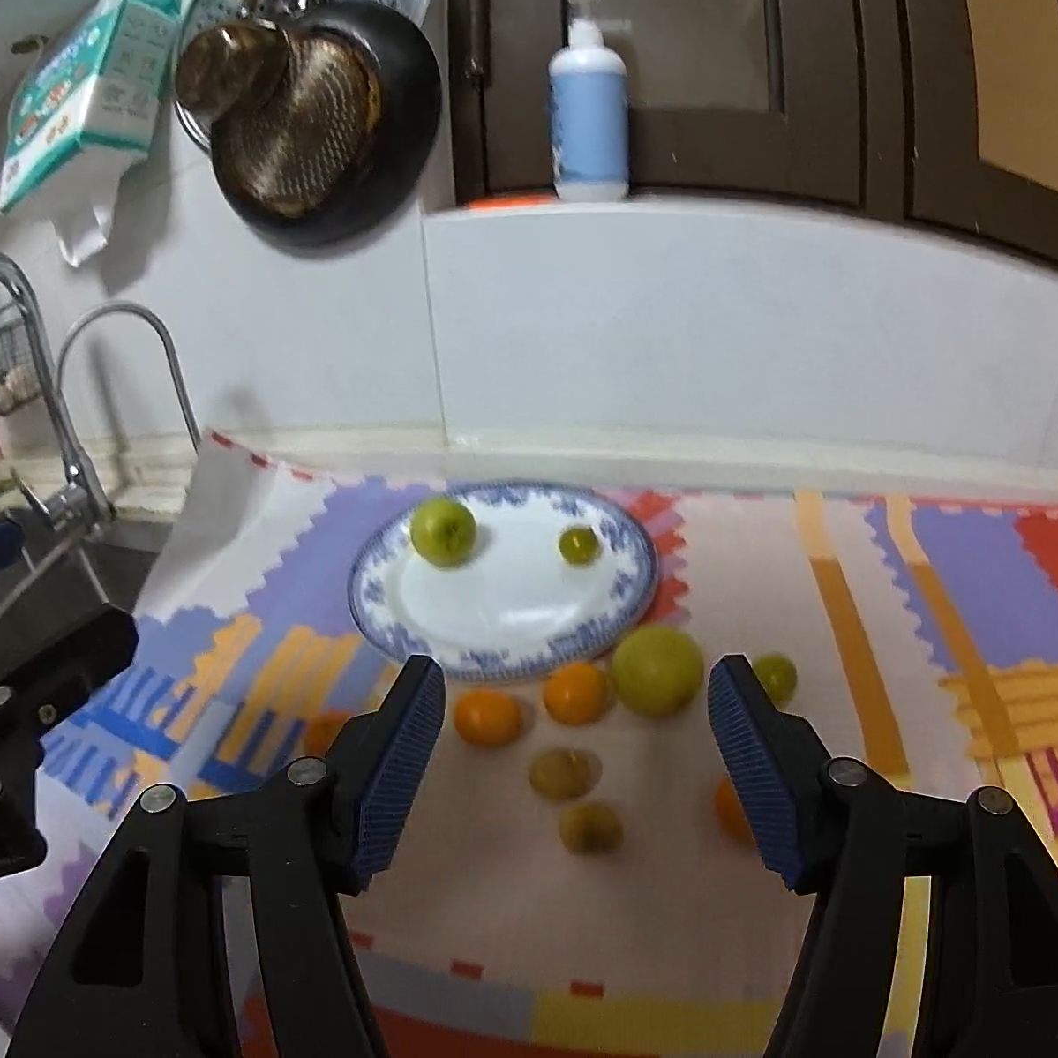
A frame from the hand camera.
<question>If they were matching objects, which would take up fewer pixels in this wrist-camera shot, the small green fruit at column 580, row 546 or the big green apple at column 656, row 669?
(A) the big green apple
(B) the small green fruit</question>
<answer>(B) the small green fruit</answer>
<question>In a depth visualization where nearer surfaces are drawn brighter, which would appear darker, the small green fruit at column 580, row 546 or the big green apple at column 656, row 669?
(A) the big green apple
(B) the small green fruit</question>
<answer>(B) the small green fruit</answer>
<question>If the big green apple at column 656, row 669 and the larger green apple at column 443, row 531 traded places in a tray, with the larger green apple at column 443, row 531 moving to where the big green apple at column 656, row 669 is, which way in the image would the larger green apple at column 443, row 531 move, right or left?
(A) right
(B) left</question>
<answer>(A) right</answer>
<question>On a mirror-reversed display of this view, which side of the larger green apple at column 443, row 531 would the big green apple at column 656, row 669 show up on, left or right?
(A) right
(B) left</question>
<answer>(B) left</answer>
